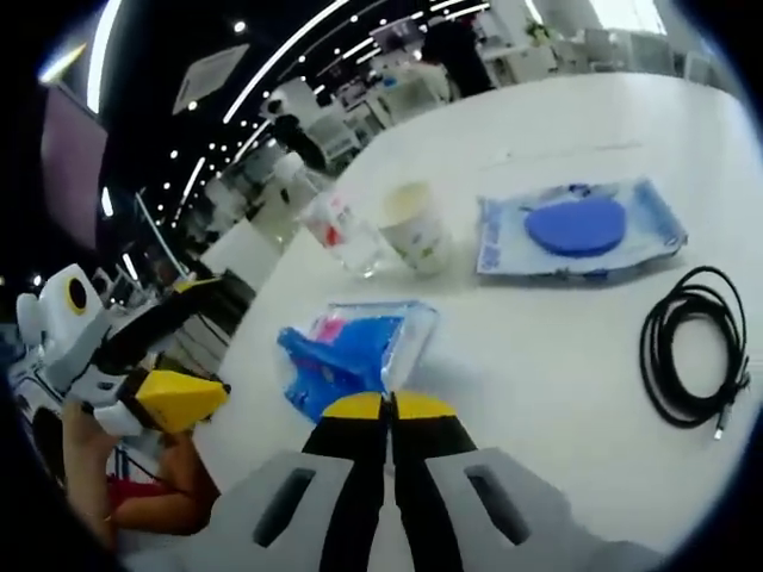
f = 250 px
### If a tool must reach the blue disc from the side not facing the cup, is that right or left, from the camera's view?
right

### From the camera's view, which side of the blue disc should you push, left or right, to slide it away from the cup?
left

